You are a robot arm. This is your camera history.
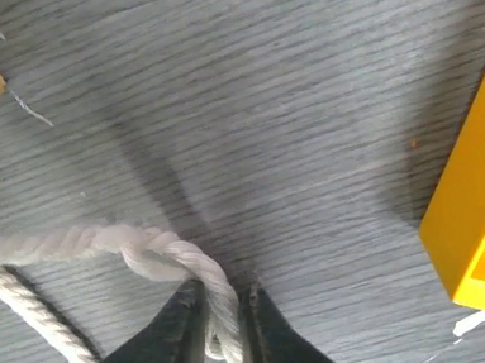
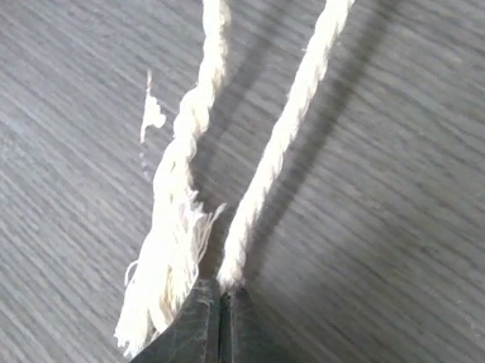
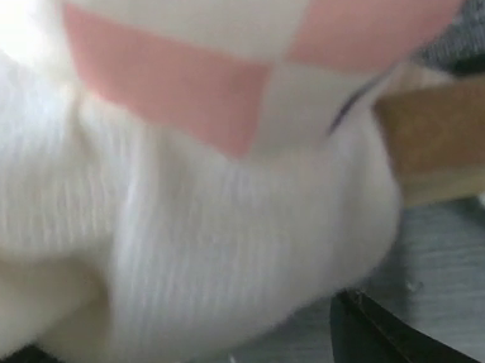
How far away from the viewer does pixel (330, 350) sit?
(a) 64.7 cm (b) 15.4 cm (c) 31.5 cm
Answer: (b) 15.4 cm
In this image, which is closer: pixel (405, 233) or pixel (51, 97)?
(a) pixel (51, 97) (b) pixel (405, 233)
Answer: (a) pixel (51, 97)
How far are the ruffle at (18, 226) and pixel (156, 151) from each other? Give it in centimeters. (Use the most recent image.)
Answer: 1.9 cm
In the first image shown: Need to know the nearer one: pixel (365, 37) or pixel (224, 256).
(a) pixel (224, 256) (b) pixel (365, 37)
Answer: (b) pixel (365, 37)
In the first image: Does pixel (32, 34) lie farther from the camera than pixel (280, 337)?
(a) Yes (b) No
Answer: (a) Yes
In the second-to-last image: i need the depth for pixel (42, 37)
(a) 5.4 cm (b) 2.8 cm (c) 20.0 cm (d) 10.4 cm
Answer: (c) 20.0 cm
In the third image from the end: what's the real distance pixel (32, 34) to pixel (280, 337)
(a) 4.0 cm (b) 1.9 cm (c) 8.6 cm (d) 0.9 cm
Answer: (c) 8.6 cm
